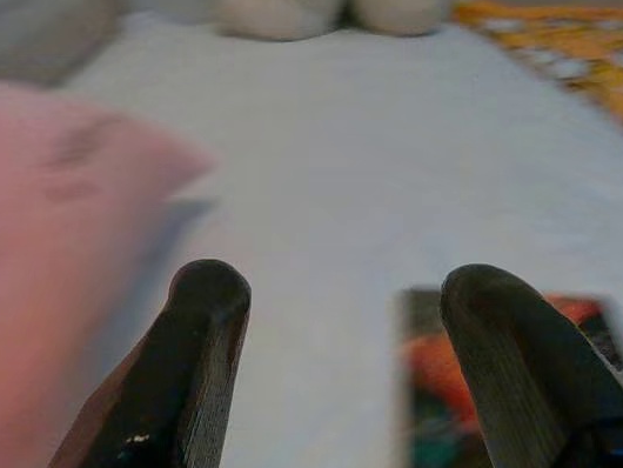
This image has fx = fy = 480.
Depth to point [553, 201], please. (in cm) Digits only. 48.2
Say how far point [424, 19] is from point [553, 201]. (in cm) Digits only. 62.2
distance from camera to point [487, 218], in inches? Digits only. 17.8
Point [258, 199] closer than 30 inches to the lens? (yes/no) Yes
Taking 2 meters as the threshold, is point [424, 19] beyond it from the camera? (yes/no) No
